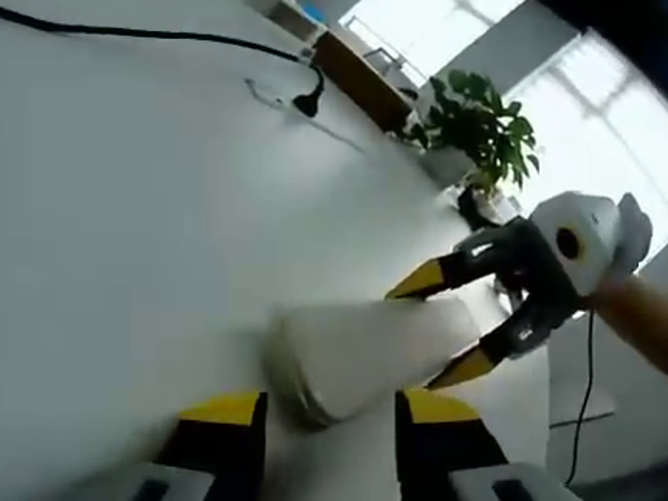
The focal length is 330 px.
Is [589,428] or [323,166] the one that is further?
[589,428]

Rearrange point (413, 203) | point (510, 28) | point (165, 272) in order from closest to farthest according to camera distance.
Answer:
point (165, 272) → point (413, 203) → point (510, 28)

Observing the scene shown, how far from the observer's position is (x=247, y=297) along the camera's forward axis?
164 mm

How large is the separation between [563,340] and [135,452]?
1879 mm

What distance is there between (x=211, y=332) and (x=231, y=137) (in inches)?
6.71

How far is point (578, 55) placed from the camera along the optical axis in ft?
6.311

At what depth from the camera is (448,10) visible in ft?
8.991

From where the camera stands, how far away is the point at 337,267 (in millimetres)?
245

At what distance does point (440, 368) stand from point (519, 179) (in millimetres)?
842

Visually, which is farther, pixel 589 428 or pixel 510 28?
pixel 510 28

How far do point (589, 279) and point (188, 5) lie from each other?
0.614 metres

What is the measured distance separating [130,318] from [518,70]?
316.4 centimetres

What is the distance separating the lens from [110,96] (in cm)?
16.2

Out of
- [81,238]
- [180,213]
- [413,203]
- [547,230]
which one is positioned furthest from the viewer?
[413,203]

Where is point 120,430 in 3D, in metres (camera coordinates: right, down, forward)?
(-0.072, 0.061, 0.081)

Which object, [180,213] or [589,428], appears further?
[589,428]

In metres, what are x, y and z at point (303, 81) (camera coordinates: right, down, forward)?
(-0.057, -0.299, 0.528)

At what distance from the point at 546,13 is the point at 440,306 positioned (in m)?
3.501

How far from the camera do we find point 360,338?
0.170m

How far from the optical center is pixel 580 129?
1984mm

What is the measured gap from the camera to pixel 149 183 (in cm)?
15.5

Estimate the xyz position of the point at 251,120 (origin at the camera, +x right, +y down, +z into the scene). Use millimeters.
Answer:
(-79, -123, 289)

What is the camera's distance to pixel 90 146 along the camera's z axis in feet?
0.437
